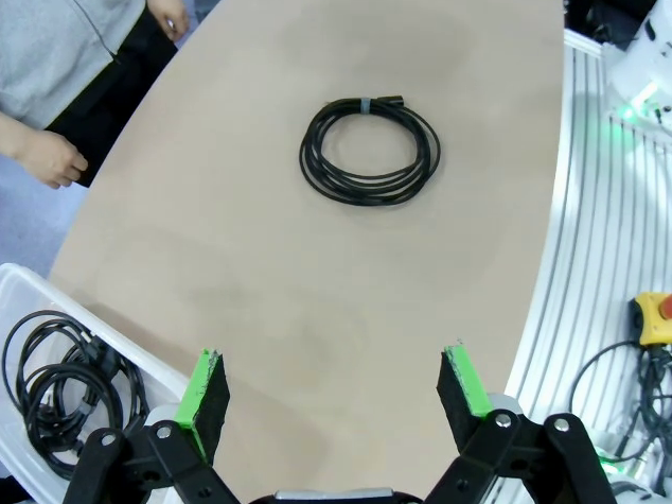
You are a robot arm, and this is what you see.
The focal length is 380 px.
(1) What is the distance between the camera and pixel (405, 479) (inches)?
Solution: Roughly 13.3 inches
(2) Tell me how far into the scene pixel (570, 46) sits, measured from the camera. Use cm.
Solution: Roughly 66.7 centimetres
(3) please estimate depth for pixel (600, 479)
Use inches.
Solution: Roughly 2.5 inches
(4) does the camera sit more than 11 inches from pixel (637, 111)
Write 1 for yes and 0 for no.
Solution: 1
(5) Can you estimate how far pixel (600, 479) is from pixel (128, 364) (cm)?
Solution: Roughly 41.9 centimetres
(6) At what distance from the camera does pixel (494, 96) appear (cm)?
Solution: Roughly 46.1 centimetres
